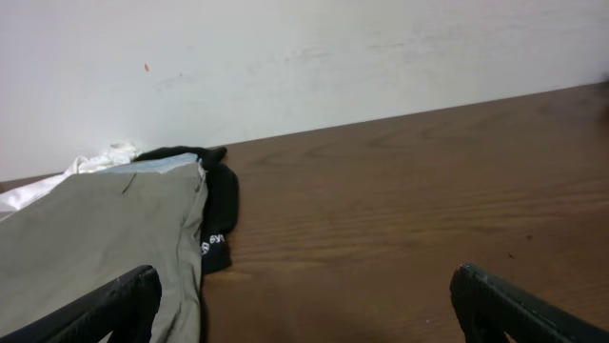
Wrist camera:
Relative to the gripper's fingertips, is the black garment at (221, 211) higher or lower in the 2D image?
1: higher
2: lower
1: higher

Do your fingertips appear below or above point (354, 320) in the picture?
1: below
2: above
2: above

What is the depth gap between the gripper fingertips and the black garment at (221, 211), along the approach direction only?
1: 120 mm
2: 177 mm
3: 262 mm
3: 262 mm

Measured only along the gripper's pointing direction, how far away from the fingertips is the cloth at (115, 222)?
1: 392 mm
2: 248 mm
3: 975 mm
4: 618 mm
2: 248 mm

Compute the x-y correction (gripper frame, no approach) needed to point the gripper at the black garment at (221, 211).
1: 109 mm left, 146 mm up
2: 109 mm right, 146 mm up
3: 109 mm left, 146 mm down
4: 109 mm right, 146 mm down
3: 109 mm left, 146 mm down

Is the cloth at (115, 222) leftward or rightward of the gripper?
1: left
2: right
1: left

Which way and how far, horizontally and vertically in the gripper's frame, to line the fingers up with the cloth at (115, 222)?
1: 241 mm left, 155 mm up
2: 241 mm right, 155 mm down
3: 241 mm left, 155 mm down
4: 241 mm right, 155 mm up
3: 241 mm left, 155 mm down

